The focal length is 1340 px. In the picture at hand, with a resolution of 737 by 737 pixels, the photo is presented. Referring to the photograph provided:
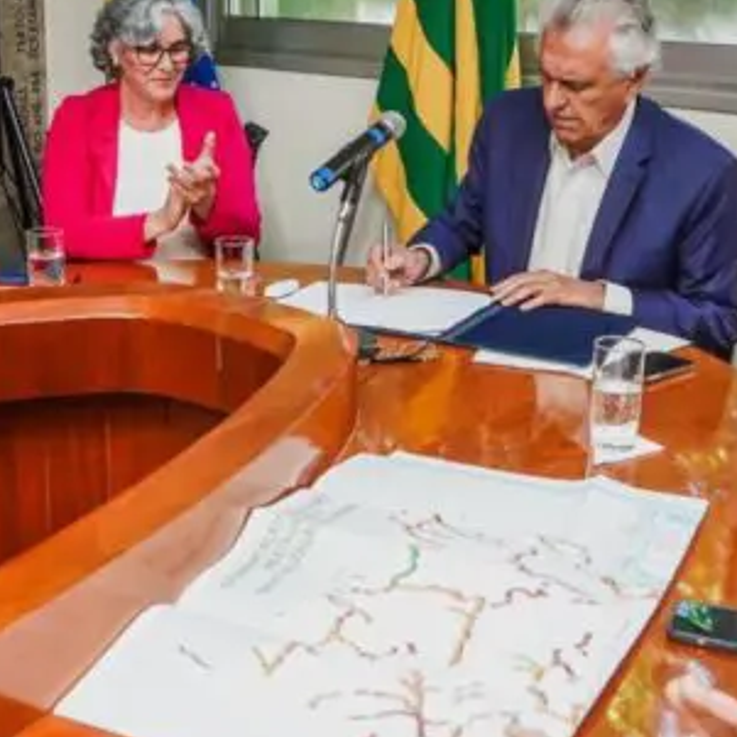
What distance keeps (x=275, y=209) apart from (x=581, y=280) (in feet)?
6.02

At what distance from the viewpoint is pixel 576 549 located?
1.31m

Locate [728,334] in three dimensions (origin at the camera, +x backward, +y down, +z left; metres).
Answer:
(-2.35, -0.06, -0.64)

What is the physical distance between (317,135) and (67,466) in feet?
6.72

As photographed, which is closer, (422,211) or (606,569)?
(606,569)

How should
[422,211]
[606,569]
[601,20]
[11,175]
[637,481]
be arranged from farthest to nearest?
[11,175]
[422,211]
[601,20]
[637,481]
[606,569]

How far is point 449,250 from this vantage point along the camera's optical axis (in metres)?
2.68

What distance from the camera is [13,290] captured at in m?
2.11

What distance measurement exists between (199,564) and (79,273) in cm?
132

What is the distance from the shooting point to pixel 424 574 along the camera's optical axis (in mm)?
1227

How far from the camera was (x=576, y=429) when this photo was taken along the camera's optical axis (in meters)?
1.67

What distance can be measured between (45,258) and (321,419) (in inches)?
35.8

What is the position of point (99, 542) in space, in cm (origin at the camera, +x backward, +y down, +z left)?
(-114, 14, 22)

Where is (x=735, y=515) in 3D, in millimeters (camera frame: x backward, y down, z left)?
(-1422, 156, -390)

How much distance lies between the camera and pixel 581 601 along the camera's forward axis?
119 centimetres

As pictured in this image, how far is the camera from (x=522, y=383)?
1853 millimetres

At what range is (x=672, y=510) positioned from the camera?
1412 mm

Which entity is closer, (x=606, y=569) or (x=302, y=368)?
(x=606, y=569)

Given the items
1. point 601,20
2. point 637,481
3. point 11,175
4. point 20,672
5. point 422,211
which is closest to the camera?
point 20,672

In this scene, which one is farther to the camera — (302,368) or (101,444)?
(101,444)

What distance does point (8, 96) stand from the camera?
4.10 metres

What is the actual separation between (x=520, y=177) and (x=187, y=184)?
2.12ft

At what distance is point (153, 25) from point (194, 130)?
255 millimetres
